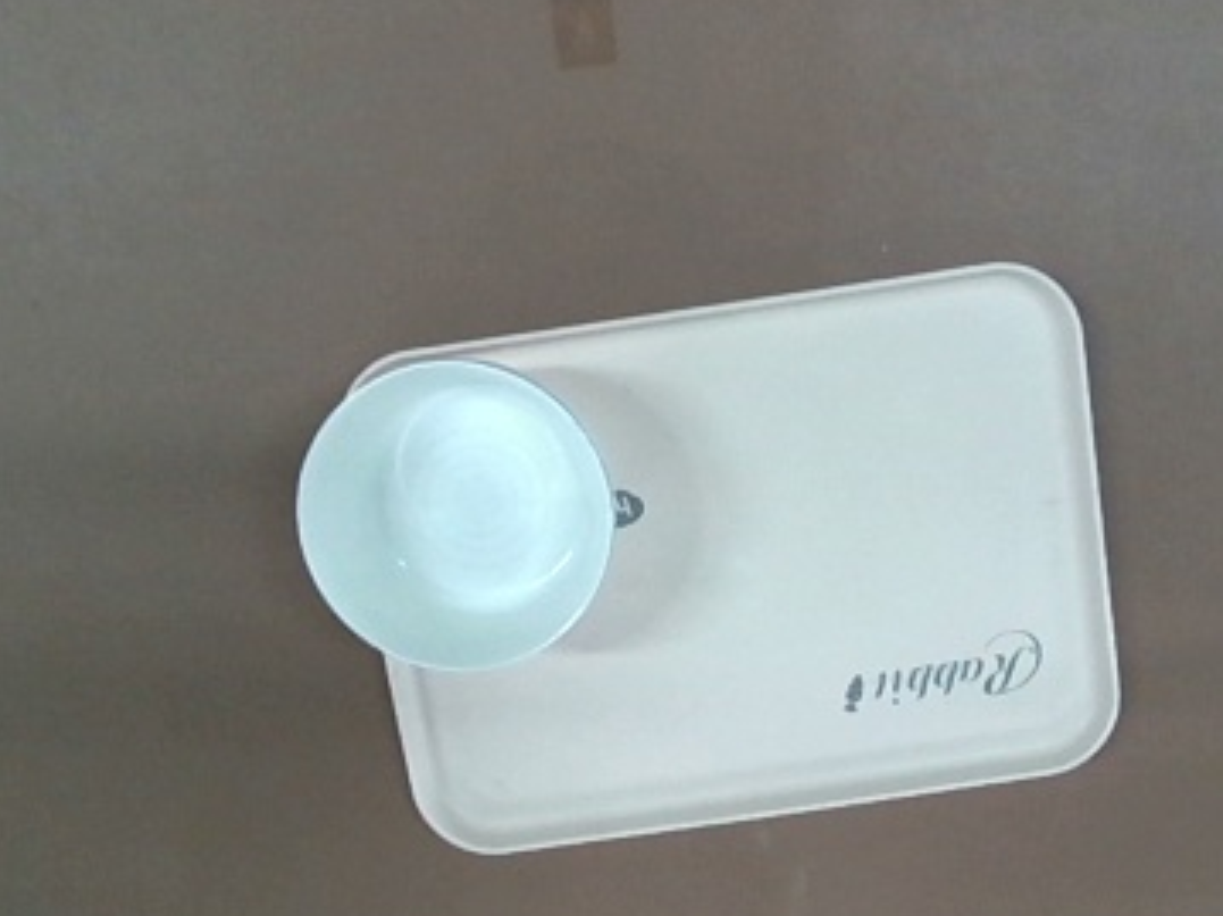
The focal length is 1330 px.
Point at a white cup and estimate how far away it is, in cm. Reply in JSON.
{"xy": [451, 488], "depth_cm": 53.8}
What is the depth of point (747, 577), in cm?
56.1
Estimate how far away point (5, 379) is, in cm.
54.7
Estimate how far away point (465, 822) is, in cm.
58.0
